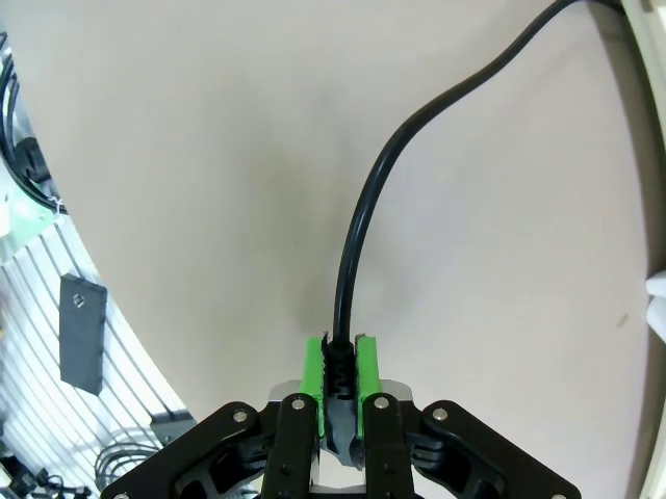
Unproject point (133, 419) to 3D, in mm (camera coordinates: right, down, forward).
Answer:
(-263, 212, 415)

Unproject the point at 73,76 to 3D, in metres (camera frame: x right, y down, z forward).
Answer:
(-0.166, -0.116, 0.178)

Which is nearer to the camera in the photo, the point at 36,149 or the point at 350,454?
the point at 350,454

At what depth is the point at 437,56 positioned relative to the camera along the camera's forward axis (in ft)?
0.639

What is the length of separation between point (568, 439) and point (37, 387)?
66.9cm

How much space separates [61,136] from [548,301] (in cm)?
35.9

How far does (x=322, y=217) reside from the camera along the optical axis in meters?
0.219

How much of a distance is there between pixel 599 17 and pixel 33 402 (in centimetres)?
78.6

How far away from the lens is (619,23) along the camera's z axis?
0.611ft

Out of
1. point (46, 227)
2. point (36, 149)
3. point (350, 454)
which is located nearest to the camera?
point (350, 454)

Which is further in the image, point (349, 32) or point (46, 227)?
point (46, 227)

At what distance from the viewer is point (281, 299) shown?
0.759 feet

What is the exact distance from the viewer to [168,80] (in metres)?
0.188

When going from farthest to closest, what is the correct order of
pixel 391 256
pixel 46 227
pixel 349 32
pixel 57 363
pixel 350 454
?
pixel 57 363
pixel 46 227
pixel 391 256
pixel 349 32
pixel 350 454

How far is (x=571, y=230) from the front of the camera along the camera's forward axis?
0.233 m

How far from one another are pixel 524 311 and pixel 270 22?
10.05 inches

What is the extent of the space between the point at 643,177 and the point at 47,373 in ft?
2.292

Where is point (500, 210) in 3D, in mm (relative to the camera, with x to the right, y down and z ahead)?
(107, -31, 225)

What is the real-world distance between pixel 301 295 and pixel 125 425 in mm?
378

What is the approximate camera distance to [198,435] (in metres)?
0.090

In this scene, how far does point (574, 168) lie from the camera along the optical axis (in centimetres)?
22.0

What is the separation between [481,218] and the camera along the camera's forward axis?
0.226 m

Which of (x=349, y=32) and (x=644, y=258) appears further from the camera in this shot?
(x=644, y=258)
